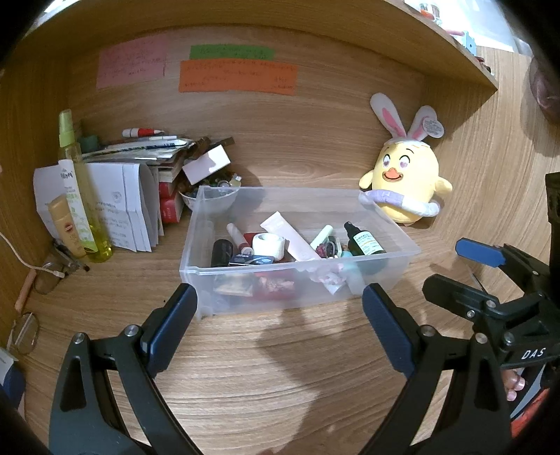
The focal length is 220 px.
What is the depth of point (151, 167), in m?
0.251
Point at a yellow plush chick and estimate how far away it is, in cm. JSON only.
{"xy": [405, 179], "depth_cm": 34.6}
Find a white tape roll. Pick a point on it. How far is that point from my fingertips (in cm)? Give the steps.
Where the fingertips would meet: at (279, 282), depth ~ 13.1 cm
White tape roll: at (267, 244), depth ~ 25.4 cm
Forward = object depth - fingertip depth = 25.4 - 13.1 = 12.3 cm
Right of the fingertips ~ -1.4 cm
Down from the fingertips ~ -1.3 cm
Straight-line distance = sqrt(forward**2 + right**2 + down**2) = sqrt(12.3**2 + (-1.4)**2 + (-1.3)**2) = 12.4 cm
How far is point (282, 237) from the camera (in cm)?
27.7
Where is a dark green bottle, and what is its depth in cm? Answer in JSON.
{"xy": [362, 244], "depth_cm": 27.9}
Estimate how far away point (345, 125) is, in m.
0.399
